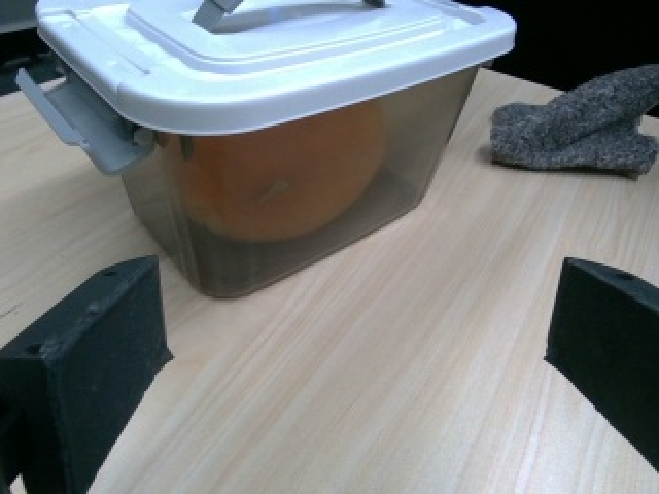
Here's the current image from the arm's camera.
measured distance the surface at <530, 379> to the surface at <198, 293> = 19.1 cm
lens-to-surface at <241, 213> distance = 21.9 cm
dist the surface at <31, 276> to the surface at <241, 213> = 14.5 cm
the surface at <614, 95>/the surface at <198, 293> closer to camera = The surface at <198, 293>
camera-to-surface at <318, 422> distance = 21.2 cm
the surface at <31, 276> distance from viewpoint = 26.0 cm
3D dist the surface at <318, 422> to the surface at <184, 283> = 11.7 cm
